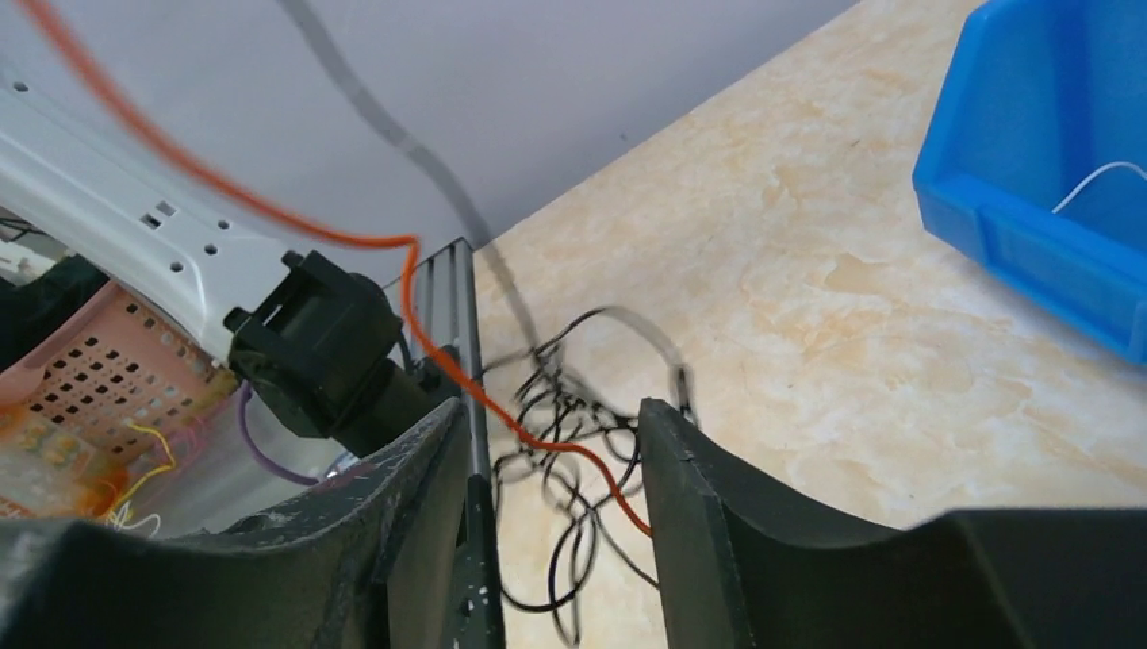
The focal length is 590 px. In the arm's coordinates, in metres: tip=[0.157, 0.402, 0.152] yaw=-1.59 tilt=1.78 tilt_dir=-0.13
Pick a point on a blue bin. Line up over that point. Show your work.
Blue bin: at (1040, 108)
Spot straight below the gripper: (743, 643)
Error right in the picture ≈ 0.192 m
Error up in the picture ≈ 0.141 m
Picture right, in the arm's axes = (cos(yaw), sin(yaw)) = (cos(-1.59), sin(-1.59)) = (-0.019, -1.000)
Picture up, in the arm's axes = (-sin(yaw), cos(yaw)) = (1.000, -0.019)
Move = error right × picture right + error up × picture up = 0.192 × (-0.019, -1.000) + 0.141 × (1.000, -0.019) = (0.137, -0.195) m
Target = tip + move = (0.157, 0.402) + (0.137, -0.195) = (0.294, 0.207) m
Length of the move = √(0.137² + (-0.195)²) = 0.238 m
Lined up to begin with (within 0.02 m)? 0.238 ≥ 0.02, so no
